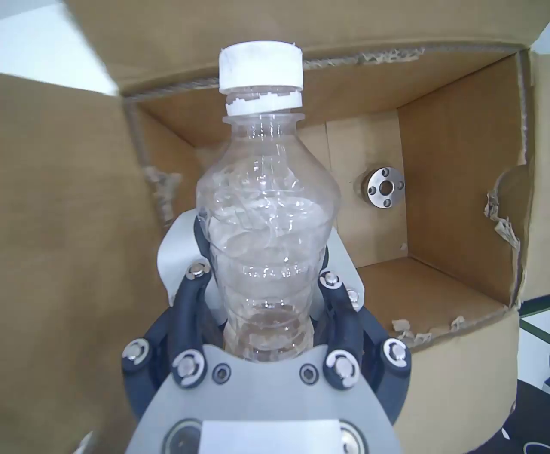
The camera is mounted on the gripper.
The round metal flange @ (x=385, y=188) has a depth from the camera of 0.266 m.
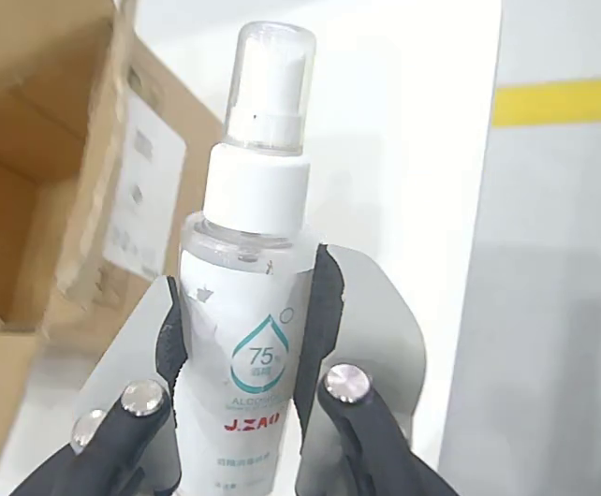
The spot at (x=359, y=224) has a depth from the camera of 0.369 m.
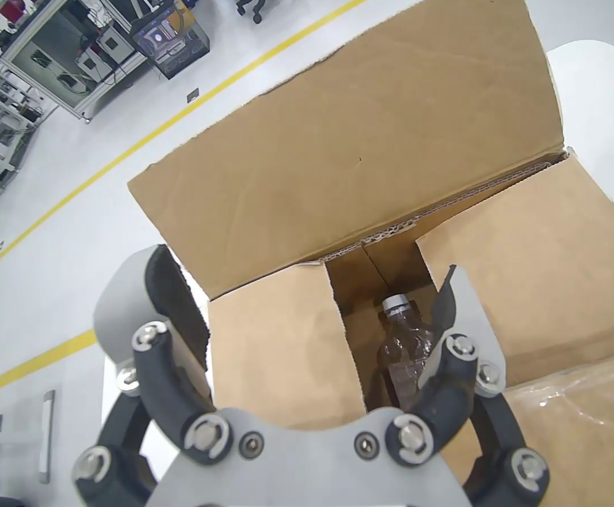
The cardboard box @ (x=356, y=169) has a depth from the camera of 0.194 m.
